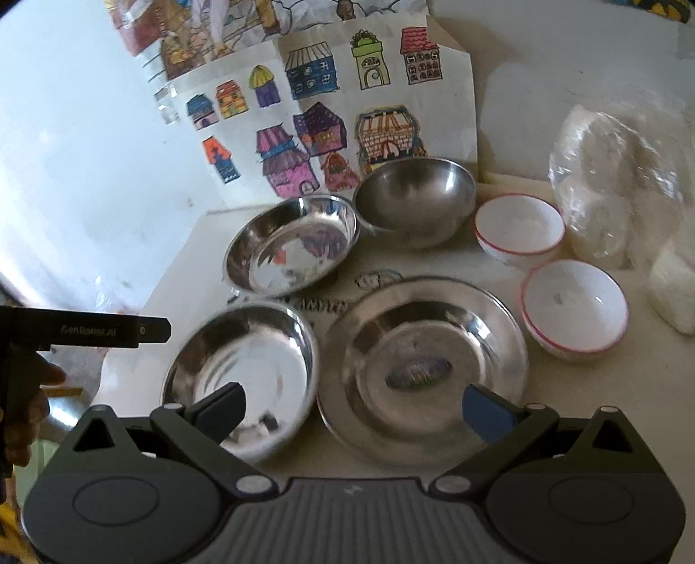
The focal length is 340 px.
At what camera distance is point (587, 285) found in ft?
0.745

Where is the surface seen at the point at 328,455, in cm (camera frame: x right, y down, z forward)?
(-1.4, 12.9, 22.8)

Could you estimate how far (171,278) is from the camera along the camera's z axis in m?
0.454

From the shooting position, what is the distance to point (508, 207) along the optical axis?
30.8 cm

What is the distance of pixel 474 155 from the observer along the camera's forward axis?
34.2 cm

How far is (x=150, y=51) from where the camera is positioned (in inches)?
12.29

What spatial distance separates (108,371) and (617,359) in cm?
57.2

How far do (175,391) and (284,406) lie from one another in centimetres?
11.6

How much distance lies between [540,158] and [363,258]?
0.234 meters

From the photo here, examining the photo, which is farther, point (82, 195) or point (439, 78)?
point (82, 195)

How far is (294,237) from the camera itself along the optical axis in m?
0.409

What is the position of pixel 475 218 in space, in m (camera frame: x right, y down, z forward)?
(0.120, -0.060, 0.299)

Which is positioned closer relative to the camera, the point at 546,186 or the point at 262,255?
the point at 546,186

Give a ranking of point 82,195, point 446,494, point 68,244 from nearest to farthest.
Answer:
1. point 446,494
2. point 82,195
3. point 68,244

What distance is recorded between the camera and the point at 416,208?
1.124 feet

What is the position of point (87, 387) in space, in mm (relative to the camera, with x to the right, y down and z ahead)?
(-1323, 516, 1265)

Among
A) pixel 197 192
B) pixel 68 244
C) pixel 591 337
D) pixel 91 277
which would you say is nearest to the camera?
pixel 591 337

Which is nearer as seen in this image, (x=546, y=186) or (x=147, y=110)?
(x=546, y=186)

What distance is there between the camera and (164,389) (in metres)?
0.275

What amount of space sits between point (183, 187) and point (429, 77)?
427 mm

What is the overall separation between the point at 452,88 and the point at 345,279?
0.762ft

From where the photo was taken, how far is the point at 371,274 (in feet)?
1.111

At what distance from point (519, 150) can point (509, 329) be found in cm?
21.5
